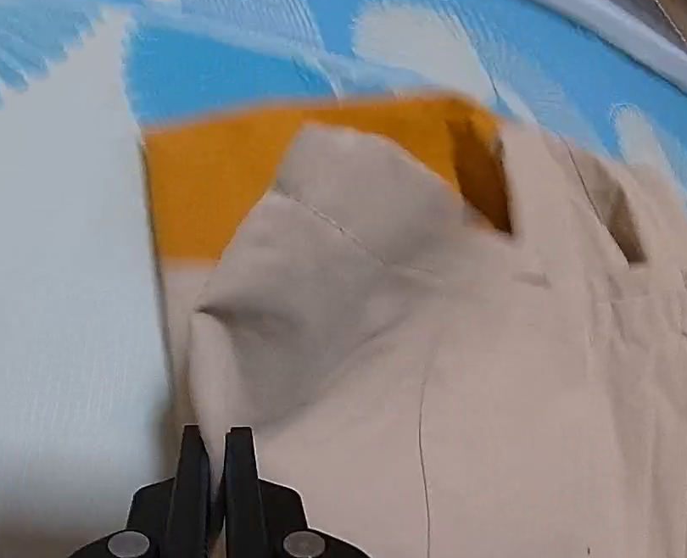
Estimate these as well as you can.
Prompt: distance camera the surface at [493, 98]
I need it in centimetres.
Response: Somewhere near 39.8 cm.

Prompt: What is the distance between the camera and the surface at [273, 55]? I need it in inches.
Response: Its depth is about 12.1 in.

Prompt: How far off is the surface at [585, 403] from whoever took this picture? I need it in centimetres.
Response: Its depth is about 22.2 cm.

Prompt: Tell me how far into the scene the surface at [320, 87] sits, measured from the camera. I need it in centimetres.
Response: Roughly 31.0 cm.

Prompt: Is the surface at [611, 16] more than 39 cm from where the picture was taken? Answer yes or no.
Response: yes

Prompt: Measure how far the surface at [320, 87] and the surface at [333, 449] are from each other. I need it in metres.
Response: Just about 0.228 m.

